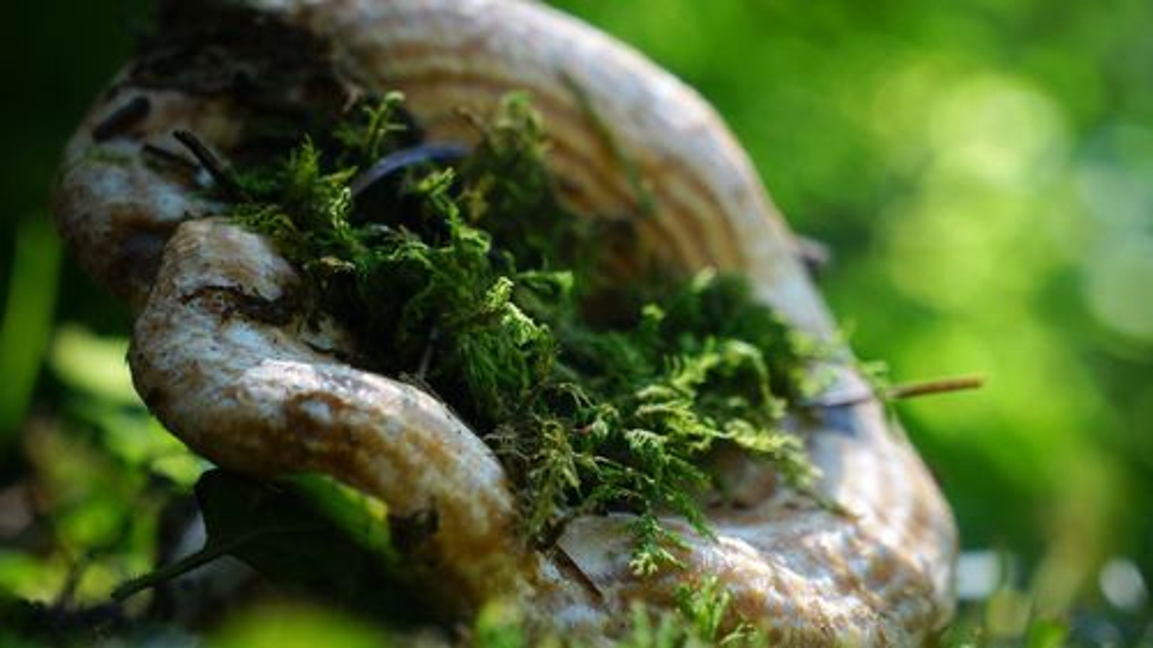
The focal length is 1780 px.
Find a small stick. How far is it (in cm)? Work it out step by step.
Position in the image: (905, 393)
Edge pixels: (803, 407), (983, 379)
Size in pixels = sqrt((983 - 803)^2 + (407 - 379)^2) = 182 px
Real size ≈ 2.1 cm
Depth = focal length * real size / size in pixels = 1780 * 2.1 / 182 = 20.5 cm
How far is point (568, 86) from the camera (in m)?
0.21
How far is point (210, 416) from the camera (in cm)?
14.7
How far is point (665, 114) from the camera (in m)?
0.21
